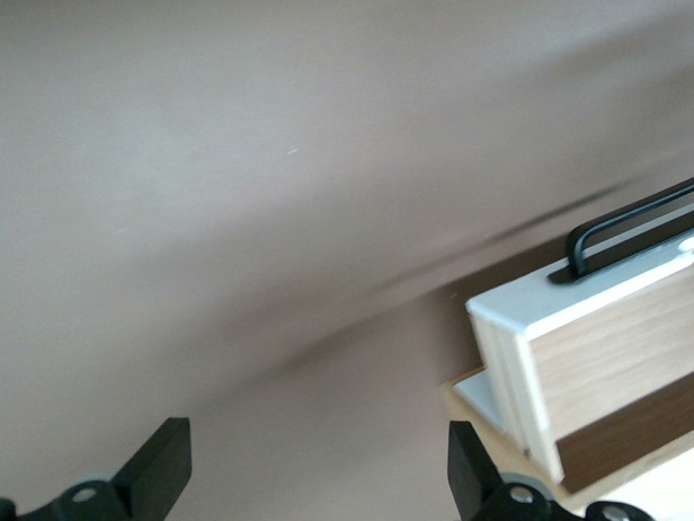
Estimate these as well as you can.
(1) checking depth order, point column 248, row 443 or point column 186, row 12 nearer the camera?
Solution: Point column 186, row 12
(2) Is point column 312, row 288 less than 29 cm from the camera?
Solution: No
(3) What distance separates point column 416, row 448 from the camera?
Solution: Approx. 50.8 cm
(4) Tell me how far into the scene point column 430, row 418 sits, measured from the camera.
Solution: Approx. 50.6 cm
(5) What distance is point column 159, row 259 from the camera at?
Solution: Approx. 40.4 cm
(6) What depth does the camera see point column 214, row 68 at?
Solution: Approx. 38.6 cm
